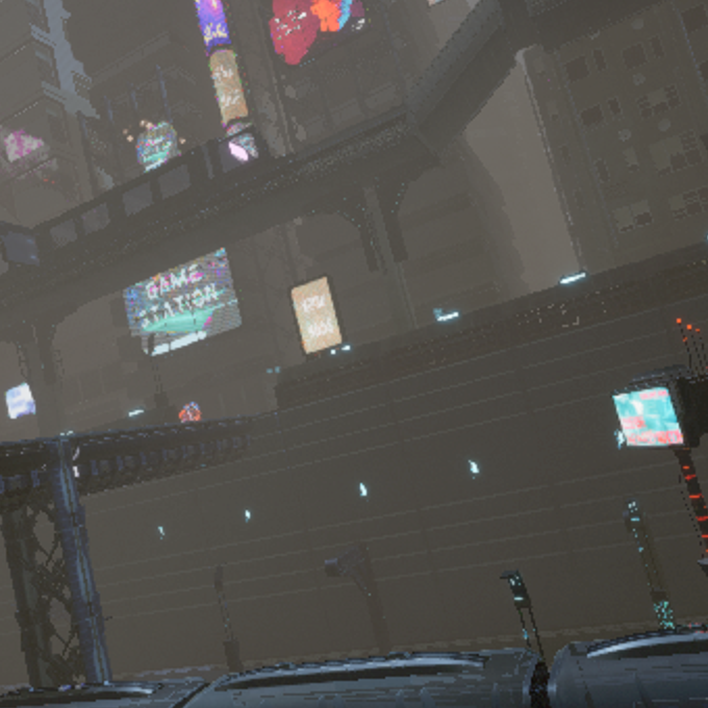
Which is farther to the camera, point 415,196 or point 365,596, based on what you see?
point 415,196

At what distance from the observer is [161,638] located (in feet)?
119

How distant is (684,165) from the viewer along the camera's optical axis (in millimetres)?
37540

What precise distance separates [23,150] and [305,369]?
45.6m

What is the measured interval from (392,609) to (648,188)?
2559 centimetres

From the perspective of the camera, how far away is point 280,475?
33.4 meters

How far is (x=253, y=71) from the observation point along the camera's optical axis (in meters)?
62.9

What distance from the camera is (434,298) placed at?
141ft

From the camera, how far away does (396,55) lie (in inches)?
1643

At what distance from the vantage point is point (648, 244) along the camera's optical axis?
37353mm

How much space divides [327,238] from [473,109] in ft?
43.5

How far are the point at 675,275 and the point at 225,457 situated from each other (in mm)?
21311

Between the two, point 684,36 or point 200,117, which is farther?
point 200,117

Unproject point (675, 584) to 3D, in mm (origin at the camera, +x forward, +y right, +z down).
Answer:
(27006, 12580, 9077)

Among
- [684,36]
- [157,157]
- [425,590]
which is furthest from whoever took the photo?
[157,157]

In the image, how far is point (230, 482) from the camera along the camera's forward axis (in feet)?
113

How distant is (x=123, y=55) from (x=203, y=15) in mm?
7297

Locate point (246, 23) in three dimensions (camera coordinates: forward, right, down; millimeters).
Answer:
(57552, -9504, -28681)

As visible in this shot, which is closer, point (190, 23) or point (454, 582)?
point (454, 582)

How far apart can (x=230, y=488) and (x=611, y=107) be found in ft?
96.1

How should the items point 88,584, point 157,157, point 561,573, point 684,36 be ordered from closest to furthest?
point 88,584, point 561,573, point 684,36, point 157,157

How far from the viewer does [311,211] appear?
37.3 m

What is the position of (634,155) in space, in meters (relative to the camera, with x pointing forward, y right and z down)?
(37.00, 15.01, -10.76)
